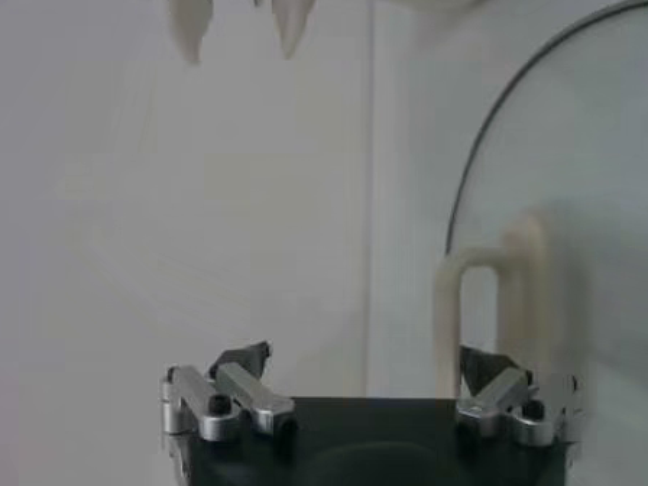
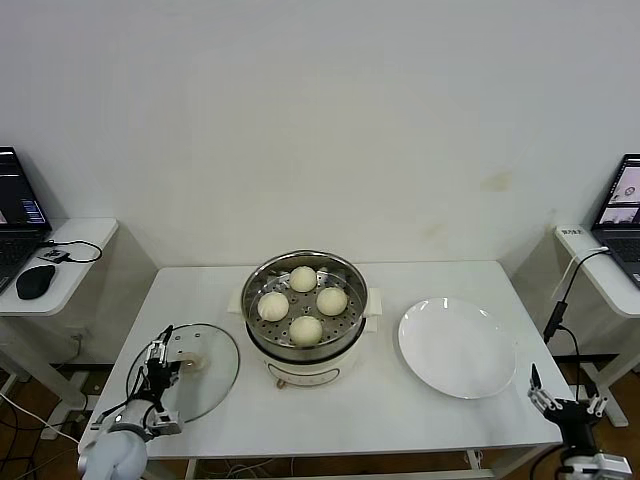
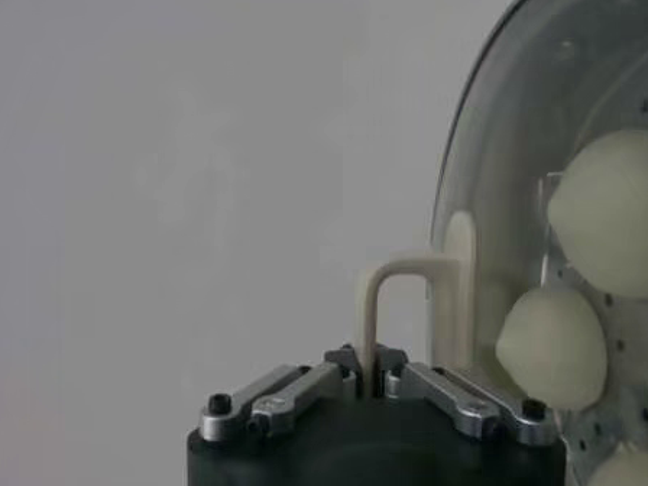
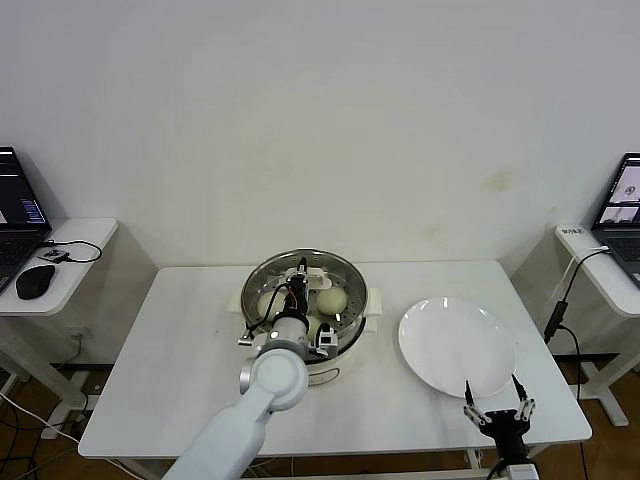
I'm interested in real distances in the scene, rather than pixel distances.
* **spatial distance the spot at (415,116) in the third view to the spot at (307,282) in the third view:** 20.8 cm
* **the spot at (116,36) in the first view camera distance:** 52.5 cm
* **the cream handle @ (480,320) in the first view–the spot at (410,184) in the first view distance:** 16.9 cm
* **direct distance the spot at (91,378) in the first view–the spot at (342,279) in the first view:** 31.2 cm
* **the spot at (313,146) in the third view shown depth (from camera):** 49.8 cm
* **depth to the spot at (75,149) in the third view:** 50.1 cm
